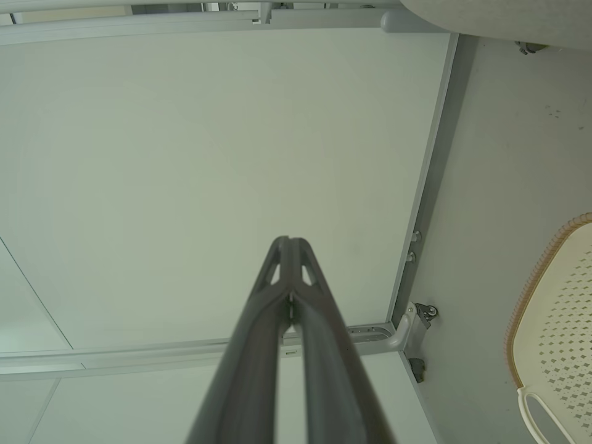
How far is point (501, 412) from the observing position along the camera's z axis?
0.70 metres

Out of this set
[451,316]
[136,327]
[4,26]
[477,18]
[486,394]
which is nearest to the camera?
[477,18]

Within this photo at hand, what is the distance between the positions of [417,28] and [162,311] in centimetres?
105.9

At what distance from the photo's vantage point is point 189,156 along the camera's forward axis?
73.2 centimetres

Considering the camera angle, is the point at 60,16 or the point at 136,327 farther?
the point at 136,327

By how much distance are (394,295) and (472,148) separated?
0.56 meters

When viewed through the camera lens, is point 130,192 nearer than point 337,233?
Yes

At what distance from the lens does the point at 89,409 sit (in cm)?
90.2

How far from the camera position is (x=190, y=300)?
983mm

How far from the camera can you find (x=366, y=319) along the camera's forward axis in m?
1.13

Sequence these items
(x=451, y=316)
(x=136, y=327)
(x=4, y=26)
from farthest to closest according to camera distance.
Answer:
(x=136, y=327)
(x=451, y=316)
(x=4, y=26)

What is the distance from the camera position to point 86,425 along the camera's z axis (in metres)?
0.86

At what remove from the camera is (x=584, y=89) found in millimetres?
468

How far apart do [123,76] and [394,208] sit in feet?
2.48

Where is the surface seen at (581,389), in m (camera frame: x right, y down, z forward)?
(0.402, 0.236, 0.426)

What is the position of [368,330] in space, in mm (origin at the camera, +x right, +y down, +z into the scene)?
(267, 400, 1134)

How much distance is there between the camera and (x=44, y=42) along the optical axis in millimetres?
569

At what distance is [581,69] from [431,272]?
627mm

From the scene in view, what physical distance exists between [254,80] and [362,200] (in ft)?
1.38

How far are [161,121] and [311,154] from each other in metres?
0.36

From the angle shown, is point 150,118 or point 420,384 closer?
point 150,118

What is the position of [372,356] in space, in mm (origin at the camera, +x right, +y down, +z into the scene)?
(252, 446, 1018)

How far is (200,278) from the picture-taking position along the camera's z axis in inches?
36.89
